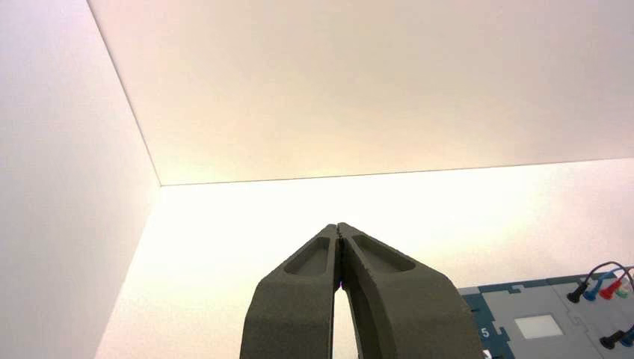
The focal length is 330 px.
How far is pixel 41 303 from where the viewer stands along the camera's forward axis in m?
0.363

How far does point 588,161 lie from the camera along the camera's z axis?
76.4 cm

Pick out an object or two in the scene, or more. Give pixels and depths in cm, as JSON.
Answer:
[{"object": "box", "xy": [523, 315], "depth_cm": 39.9}]

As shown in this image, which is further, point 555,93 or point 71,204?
point 555,93

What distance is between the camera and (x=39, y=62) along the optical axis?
381 millimetres

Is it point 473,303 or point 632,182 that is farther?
point 632,182

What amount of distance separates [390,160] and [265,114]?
291 mm

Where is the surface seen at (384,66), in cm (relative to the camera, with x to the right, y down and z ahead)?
(12.3, -20.6, 57.9)

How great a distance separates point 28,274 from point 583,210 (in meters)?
0.902

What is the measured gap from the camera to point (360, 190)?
27.36 inches

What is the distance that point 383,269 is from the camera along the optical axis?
0.300 feet

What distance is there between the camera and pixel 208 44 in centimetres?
53.0

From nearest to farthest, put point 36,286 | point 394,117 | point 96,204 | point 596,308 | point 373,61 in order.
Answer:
1. point 36,286
2. point 596,308
3. point 96,204
4. point 373,61
5. point 394,117

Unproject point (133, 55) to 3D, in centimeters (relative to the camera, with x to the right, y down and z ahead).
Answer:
(-30.2, -20.8, 53.2)

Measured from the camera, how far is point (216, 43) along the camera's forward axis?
0.530 m

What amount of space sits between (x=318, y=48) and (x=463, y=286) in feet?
1.522

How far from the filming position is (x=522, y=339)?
37.7 centimetres

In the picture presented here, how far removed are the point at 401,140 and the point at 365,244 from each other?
0.607 meters
